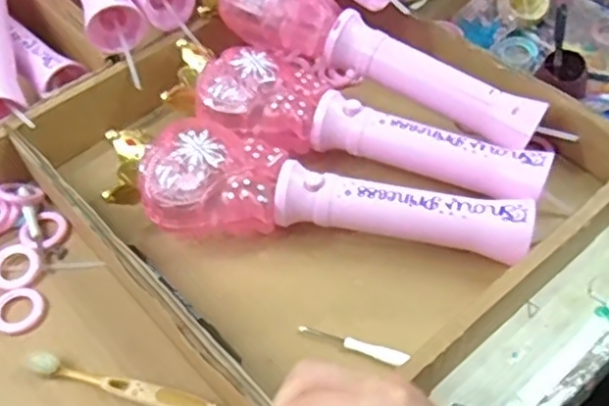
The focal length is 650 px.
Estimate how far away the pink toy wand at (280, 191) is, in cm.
48.7
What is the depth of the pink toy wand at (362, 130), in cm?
52.2
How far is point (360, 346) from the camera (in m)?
0.449
